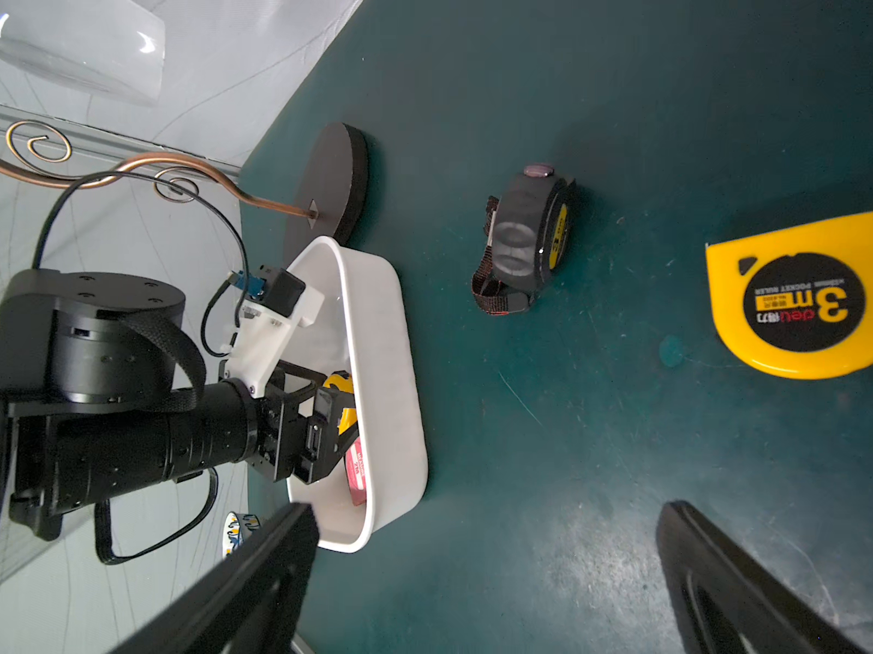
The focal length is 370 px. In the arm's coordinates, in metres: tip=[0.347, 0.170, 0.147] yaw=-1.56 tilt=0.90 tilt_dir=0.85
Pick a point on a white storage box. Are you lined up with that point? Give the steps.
White storage box: pixel (356, 339)
Going straight down, the gripper lands at: (653, 441)
Error right in the image: about -0.195 m
Error up in the image: about 0.052 m
Image right, in the arm's axes = (cos(yaw), sin(yaw)) = (cos(-1.56), sin(-1.56)) = (0.011, -1.000)
Image up, in the arm's axes = (-sin(yaw), cos(yaw)) = (1.000, 0.011)
Move = error right * image right + error up * image up = -0.195 * (0.011, -1.000) + 0.052 * (1.000, 0.011) = (0.050, 0.196) m
New position = tip + move = (0.347, 0.170) + (0.050, 0.196) = (0.397, 0.366) m
Distance to move = sqrt(0.050^2 + 0.196^2) = 0.202 m
Lined up (within 0.02 m)? 0.202 >= 0.02, so no
